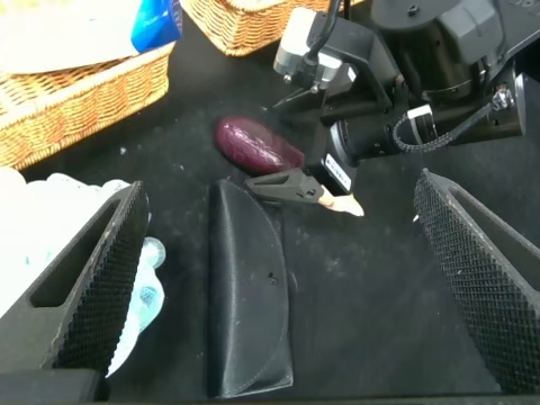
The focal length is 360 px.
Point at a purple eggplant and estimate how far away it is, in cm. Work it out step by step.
Location: (252, 146)
Edges: (243, 169), (270, 129)
Span in pixels = sqrt((270 - 243)**2 + (169 - 129)**2) = 48 px
True span ~ 4.7 cm
Depth = focal length * true span / span in pixels = 360 * 4.7 / 48 = 35.2 cm
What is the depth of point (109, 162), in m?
0.335
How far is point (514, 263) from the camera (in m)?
0.087
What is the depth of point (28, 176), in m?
0.311
